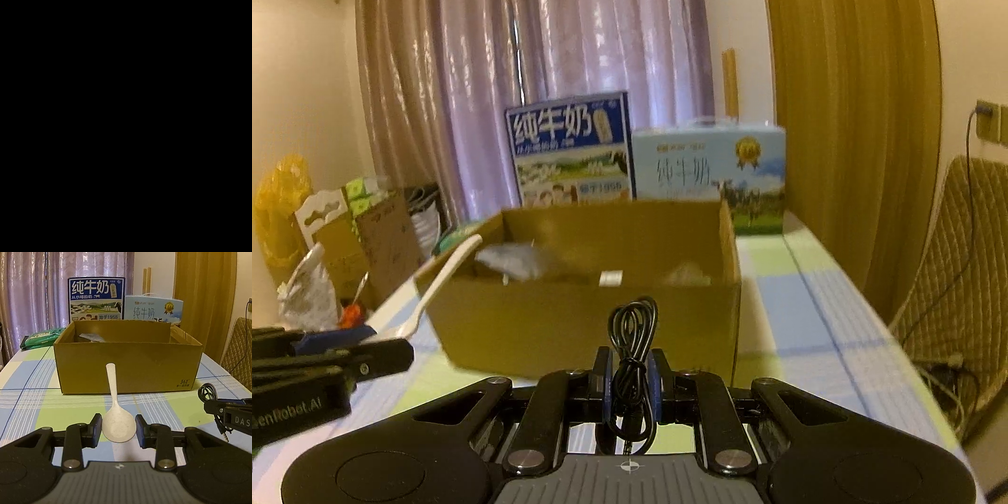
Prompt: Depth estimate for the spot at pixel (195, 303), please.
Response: 80.5 centimeters.

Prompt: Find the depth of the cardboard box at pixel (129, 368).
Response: It's roughly 34.7 centimeters from the lens.

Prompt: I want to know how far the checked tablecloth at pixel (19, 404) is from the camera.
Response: It's roughly 31.9 centimeters from the lens.

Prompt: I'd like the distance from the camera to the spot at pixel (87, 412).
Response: I'd estimate 32.6 centimeters.

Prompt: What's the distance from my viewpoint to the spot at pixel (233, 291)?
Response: Somewhere near 80.4 centimeters.

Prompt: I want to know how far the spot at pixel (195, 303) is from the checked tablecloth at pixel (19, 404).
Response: It comes to 95.8 centimeters.

